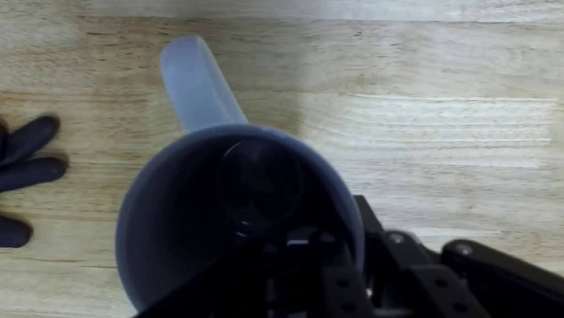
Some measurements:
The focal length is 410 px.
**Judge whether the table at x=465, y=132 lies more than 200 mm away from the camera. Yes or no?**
yes

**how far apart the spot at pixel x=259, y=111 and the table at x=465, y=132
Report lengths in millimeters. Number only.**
155

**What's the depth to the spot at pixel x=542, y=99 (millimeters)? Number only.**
302

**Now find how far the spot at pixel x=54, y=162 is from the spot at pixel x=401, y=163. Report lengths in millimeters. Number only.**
271

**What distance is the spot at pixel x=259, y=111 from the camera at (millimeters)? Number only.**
312

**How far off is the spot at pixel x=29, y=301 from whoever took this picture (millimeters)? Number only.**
355

